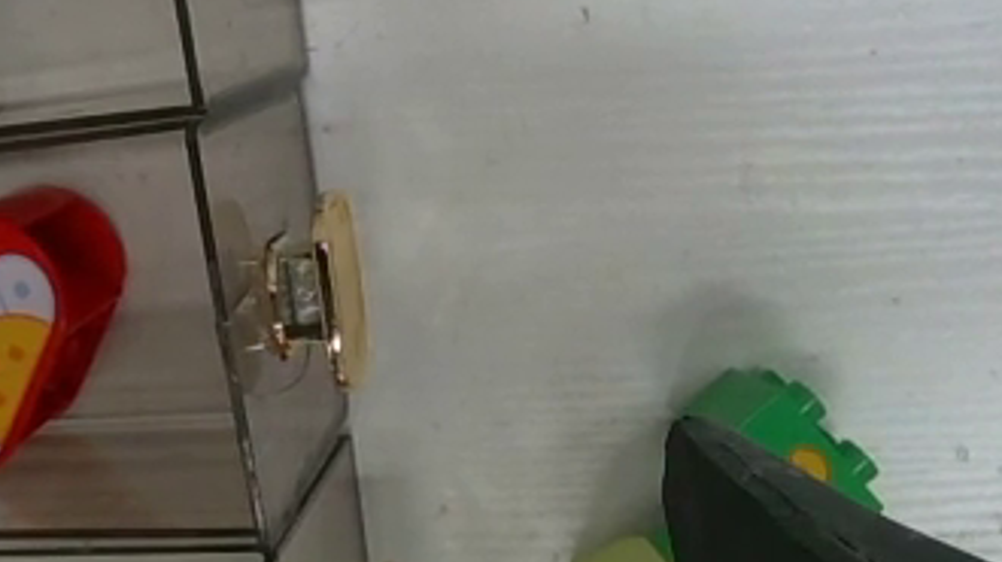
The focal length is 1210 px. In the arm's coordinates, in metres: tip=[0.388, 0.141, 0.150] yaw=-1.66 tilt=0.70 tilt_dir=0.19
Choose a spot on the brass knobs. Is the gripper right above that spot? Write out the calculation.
Brass knobs: at (308, 284)
Spot straight below the gripper: (463, 269)
Gap right in the image: about -0.024 m
Gap up in the image: about 0.003 m
Image right, in the arm's axes = (cos(yaw), sin(yaw)) = (cos(-1.66), sin(-1.66)) = (-0.089, -0.996)
Image up, in the arm's axes = (-sin(yaw), cos(yaw)) = (0.996, -0.089)
Move = gap right * image right + gap up * image up = -0.024 * (-0.089, -0.996) + 0.003 * (0.996, -0.089) = (0.005, 0.024) m
Goal = tip + move = (0.388, 0.141) + (0.005, 0.024) = (0.393, 0.165) m
Length of the move = sqrt(0.005^2 + 0.024^2) = 0.025 m
Lined up (within 0.02 m)? 0.025 >= 0.02, so no
